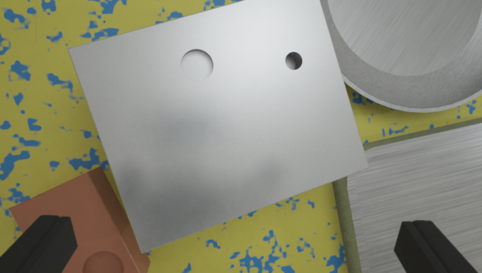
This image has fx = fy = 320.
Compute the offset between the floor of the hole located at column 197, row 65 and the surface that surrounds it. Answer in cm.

0.3

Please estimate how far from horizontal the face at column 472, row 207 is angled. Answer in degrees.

0

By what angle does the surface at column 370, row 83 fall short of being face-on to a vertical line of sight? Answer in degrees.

26

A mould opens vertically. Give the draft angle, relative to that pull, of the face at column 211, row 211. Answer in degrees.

90

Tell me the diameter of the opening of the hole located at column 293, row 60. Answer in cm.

0.8

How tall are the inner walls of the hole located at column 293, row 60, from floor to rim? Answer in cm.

1.0

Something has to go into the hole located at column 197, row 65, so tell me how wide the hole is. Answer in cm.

1.4

